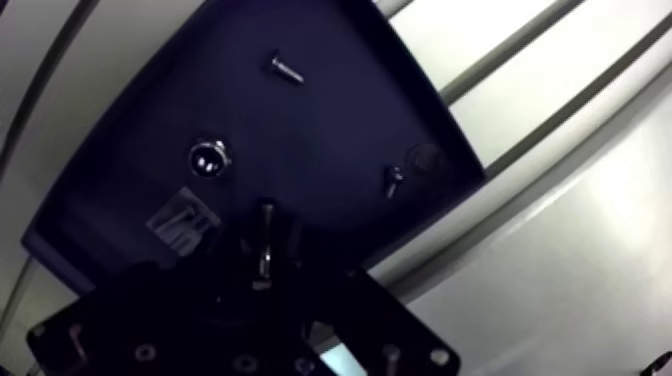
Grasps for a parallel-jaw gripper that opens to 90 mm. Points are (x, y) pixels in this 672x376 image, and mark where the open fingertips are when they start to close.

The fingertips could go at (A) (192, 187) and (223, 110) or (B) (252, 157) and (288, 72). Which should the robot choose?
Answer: A

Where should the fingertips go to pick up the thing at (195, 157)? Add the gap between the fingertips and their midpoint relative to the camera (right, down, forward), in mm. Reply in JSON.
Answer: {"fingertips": [[175, 128], [249, 176]], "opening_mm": 41, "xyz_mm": [-54, -21, 166]}

